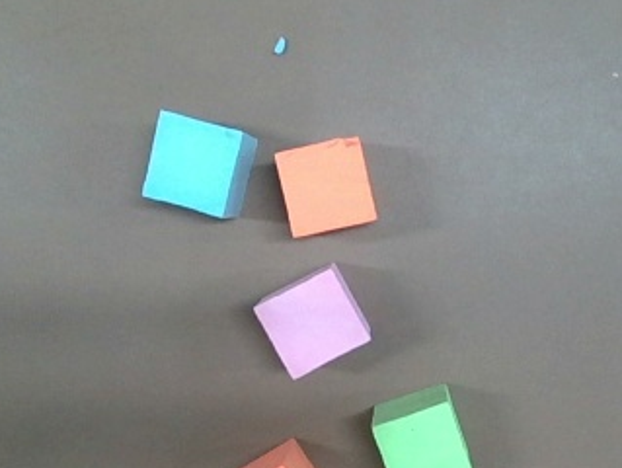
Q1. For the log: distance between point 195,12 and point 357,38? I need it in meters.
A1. 0.121

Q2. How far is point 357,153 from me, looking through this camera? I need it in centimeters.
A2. 52.4

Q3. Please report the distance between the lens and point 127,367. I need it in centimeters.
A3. 60.6

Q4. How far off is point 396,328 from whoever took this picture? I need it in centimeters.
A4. 58.4

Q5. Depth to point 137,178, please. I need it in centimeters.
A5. 59.9

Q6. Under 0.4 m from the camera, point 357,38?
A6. No

